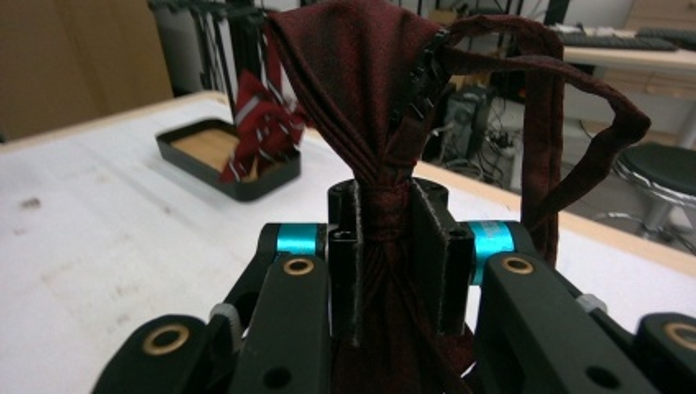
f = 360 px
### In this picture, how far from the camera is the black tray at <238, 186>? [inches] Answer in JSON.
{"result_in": 15.4}

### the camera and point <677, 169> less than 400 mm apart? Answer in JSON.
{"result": false}

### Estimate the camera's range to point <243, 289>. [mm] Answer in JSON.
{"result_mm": 72}

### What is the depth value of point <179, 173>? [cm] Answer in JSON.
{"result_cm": 45.6}

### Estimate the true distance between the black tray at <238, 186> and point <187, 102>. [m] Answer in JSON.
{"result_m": 0.391}

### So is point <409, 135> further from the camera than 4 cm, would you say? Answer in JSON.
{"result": true}

